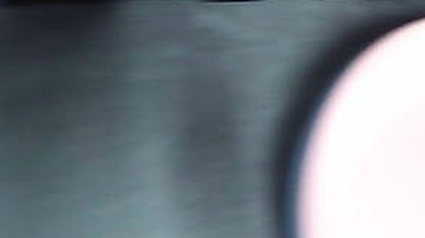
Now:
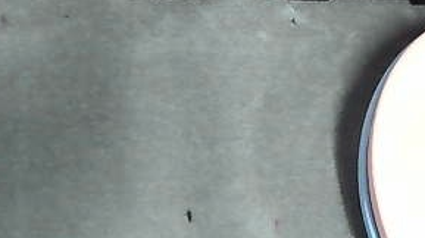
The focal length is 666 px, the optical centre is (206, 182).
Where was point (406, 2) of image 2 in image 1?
out of view
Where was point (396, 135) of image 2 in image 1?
[339, 171]
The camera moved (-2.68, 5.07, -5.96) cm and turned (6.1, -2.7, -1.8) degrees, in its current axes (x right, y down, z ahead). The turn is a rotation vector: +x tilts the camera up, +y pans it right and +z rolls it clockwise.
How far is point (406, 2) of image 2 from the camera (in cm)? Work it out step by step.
In image 1: out of view, so can't triangulate
Depth by eye ≈ 37.9 cm
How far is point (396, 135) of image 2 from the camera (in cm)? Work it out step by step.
In image 1: (339, 171)
Lens distortion: small
Corrected for the turn = (339, 171) rotated by (-6.1, 2.7, 1.8) degrees = (372, 247)
Disparity in y = 247 − 135 = 112 px
Pixels from centre = 247 − 182 = 65 px
Depth = (focal length × move down − pixels from centre × move ahead) / disparity = (666 × 5.07 − 65 × (-5.96)) / 112 = (3376.62 − (-387.4)) / 112 = 3764.02 / 112 = 33.6 cm
